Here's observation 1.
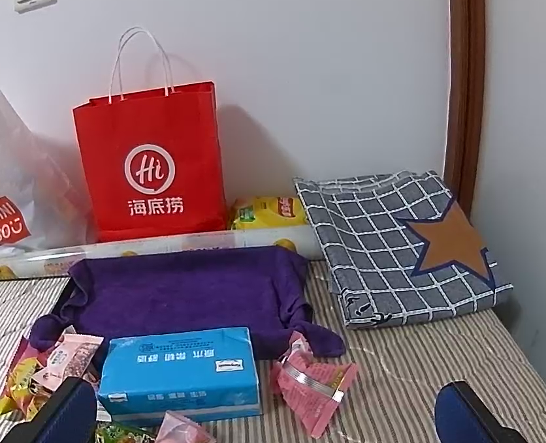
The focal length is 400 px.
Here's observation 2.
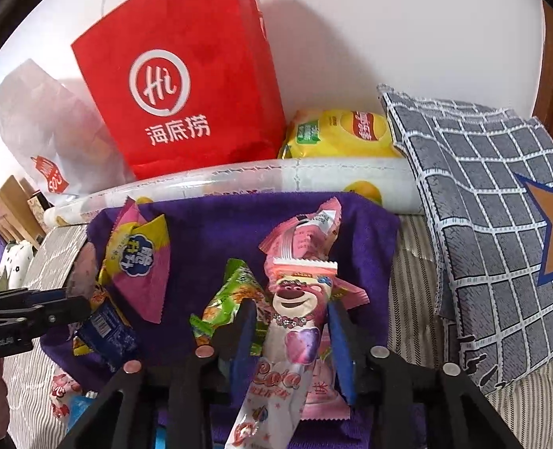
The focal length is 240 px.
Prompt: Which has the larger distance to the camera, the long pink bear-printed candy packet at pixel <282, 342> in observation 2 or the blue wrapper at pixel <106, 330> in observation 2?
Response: The blue wrapper.

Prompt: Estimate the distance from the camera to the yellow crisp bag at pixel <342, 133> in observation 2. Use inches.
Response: 10.9 in.

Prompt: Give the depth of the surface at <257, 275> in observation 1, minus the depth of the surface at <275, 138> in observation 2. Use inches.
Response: 12.6 in.

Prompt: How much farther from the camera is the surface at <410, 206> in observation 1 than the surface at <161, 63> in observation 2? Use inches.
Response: 18.4 in.

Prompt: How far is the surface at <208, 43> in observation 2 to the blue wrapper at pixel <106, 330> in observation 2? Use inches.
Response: 10.9 in.

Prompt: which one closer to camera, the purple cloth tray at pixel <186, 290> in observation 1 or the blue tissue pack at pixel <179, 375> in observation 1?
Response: The blue tissue pack.

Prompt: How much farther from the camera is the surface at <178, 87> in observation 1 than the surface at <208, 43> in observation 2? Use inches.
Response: 19.1 in.

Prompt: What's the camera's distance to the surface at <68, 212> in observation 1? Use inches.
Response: 25.5 in.

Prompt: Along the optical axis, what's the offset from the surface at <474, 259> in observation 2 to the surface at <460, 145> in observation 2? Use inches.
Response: 3.0 in.

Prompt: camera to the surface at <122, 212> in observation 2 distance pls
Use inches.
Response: 8.9 in.

